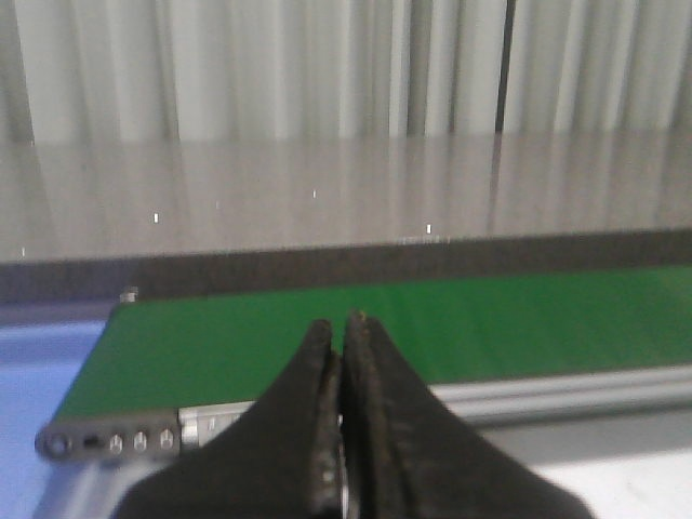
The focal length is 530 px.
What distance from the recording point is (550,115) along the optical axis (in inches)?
46.95

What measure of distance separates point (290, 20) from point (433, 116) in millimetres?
357

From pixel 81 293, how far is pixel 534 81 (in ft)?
3.331

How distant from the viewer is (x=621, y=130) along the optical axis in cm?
120.9

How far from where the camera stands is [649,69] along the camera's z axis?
3.912 ft

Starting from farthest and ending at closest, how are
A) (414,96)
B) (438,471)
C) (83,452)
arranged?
1. (414,96)
2. (83,452)
3. (438,471)

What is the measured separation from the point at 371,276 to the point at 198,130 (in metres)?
0.701

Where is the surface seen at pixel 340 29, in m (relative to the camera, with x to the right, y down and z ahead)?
(-0.014, -0.411, 1.065)

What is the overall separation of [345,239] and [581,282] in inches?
8.75

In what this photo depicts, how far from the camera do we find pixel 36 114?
1.040m

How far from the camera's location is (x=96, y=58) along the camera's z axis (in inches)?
40.85

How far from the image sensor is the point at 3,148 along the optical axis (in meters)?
1.034

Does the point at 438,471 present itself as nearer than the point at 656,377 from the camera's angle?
Yes

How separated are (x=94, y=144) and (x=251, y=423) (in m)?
1.130

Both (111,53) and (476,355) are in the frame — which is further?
(111,53)

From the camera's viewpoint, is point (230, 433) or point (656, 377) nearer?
point (230, 433)

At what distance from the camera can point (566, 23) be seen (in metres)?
1.127

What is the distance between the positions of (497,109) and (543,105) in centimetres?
10.4

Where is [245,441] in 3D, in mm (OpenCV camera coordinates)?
(-13, 26, 67)

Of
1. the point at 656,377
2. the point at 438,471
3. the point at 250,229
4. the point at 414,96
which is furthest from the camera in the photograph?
the point at 414,96

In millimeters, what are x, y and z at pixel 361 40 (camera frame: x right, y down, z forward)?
(30, -397, 1085)

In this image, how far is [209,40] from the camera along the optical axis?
1.044 meters

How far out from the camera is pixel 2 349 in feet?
1.626
